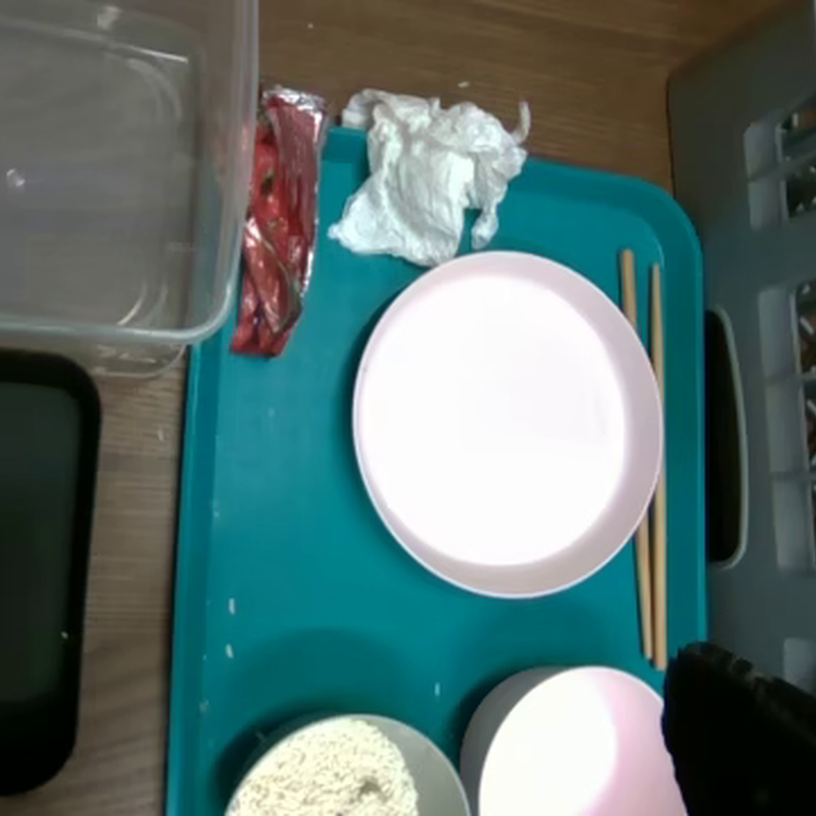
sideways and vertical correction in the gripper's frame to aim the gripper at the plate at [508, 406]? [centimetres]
10.9 to the right, 11.1 down
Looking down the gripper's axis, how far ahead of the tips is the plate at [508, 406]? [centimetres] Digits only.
30.8
